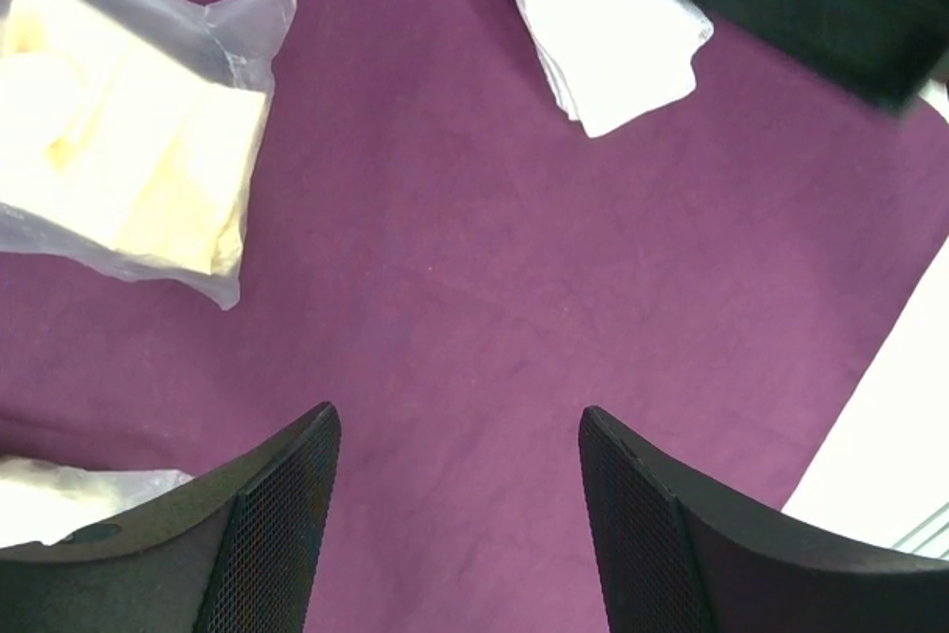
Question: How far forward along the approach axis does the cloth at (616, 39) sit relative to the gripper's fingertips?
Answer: 15.8 centimeters

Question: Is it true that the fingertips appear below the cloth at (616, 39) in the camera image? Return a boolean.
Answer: True

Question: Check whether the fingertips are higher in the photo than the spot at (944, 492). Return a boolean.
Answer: True

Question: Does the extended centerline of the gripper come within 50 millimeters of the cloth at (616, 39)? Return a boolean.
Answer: False

